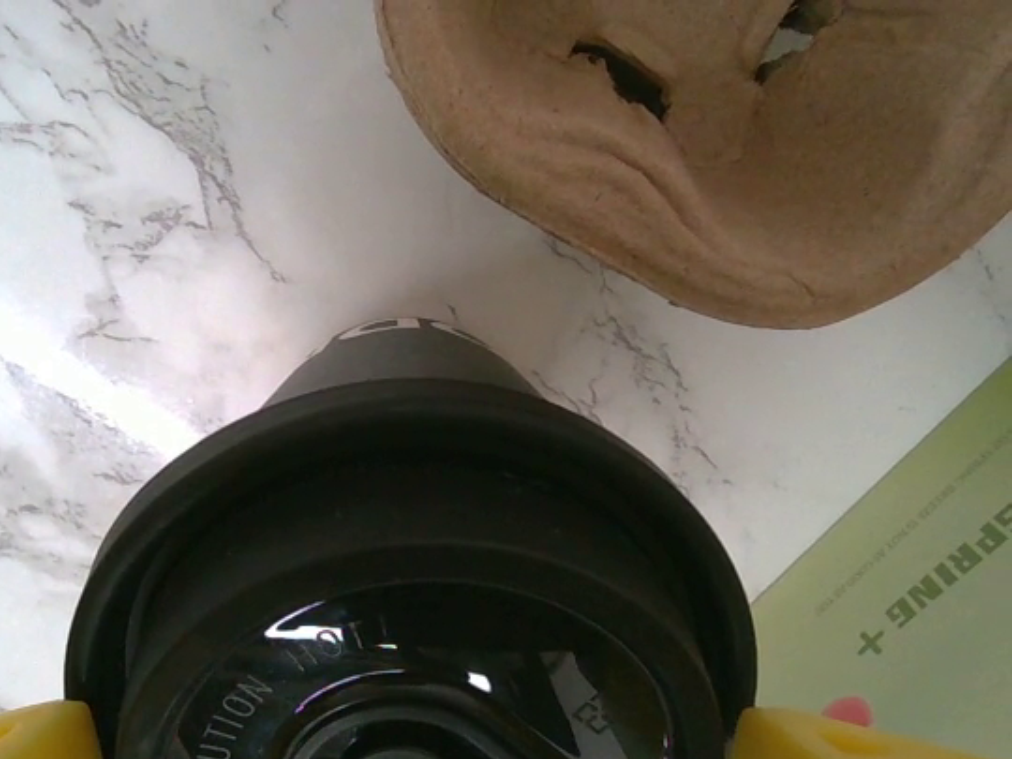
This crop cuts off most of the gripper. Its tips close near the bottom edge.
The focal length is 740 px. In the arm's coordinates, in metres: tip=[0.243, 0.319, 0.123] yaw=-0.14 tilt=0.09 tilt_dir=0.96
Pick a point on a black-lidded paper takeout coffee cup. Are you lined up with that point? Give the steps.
Black-lidded paper takeout coffee cup: at (409, 641)
Going straight down, the gripper lands at: (416, 740)
Error right in the image ~ -0.002 m
Error up in the image ~ 0.018 m
Image right, in the arm's axes = (cos(yaw), sin(yaw)) = (cos(-0.14), sin(-0.14)) = (0.990, -0.140)
Image up, in the arm's axes = (-sin(yaw), cos(yaw)) = (0.140, 0.990)
Move = error right * image right + error up * image up = -0.002 * (0.990, -0.140) + 0.018 * (0.140, 0.990) = (0.001, 0.018) m
Target = tip + move = (0.243, 0.319) + (0.001, 0.018) = (0.244, 0.337) m
Length of the move = sqrt(0.001**2 + 0.018**2) = 0.018 m
Lined up (within 0.02 m)? 0.018 < 0.02, so yes
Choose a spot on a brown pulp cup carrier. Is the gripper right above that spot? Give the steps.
Brown pulp cup carrier: at (784, 192)
Going straight down, the gripper lands at: (416, 740)
Error right in the image ~ 0.066 m
Error up in the image ~ 0.065 m
Image right, in the arm's axes = (cos(yaw), sin(yaw)) = (cos(-0.14), sin(-0.14)) = (0.990, -0.140)
Image up, in the arm's axes = (-sin(yaw), cos(yaw)) = (0.140, 0.990)
Move = error right * image right + error up * image up = 0.066 * (0.990, -0.140) + 0.065 * (0.140, 0.990) = (0.074, 0.055) m
Target = tip + move = (0.243, 0.319) + (0.074, 0.055) = (0.317, 0.374) m
Length of the move = sqrt(0.074**2 + 0.055**2) = 0.092 m
Lined up (within 0.02 m)? 0.092 >= 0.02, so no
